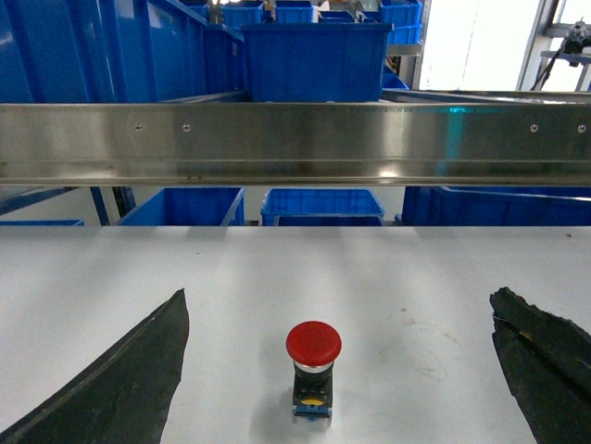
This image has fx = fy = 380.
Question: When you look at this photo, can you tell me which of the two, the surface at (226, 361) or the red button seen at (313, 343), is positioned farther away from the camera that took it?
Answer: surface at (226, 361)

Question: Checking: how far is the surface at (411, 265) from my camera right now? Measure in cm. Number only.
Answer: 45.3

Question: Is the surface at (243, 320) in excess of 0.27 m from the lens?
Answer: yes

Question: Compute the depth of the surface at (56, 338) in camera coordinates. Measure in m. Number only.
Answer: 0.356

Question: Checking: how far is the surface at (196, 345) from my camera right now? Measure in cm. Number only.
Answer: 34.7

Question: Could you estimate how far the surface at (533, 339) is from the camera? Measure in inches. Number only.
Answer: 3.3

